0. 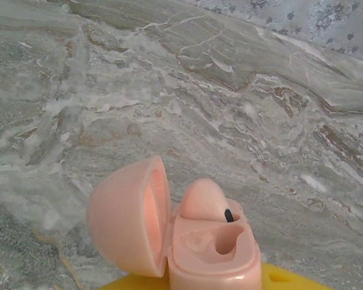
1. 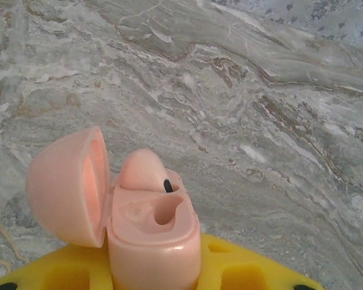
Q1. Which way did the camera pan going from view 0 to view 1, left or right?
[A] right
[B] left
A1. A

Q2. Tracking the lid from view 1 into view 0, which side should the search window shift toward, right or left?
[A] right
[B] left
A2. A

